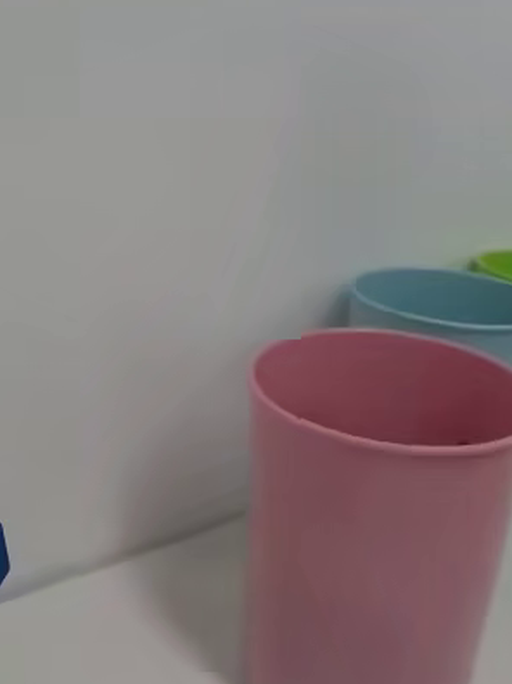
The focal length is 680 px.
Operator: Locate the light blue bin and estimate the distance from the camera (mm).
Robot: (x=438, y=303), 636 mm
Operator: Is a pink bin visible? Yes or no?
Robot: Yes
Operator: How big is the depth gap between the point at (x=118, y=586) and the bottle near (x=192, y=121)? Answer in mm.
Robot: I don't see a bottle.
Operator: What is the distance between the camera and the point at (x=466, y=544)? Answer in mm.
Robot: Approximately 340 mm.
